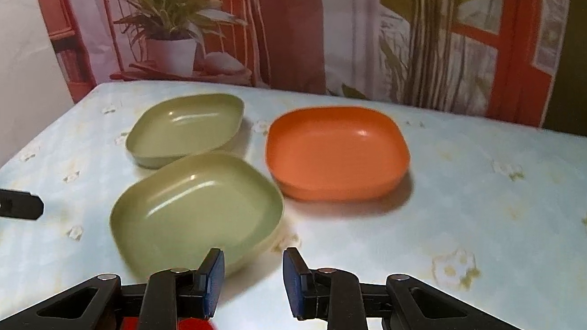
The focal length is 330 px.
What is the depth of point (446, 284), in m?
0.227
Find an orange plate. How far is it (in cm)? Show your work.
Pixel: (325, 154)
Opposite edges: (266, 154), (409, 154)
Size in the image = 409 − 266 = 143 px
Actual size ≈ 15.2 cm
Depth = focal length × actual size / size in the image = 330 × 15.2 / 143 = 35.1 cm
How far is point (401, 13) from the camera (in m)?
0.423
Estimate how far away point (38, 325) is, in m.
0.057
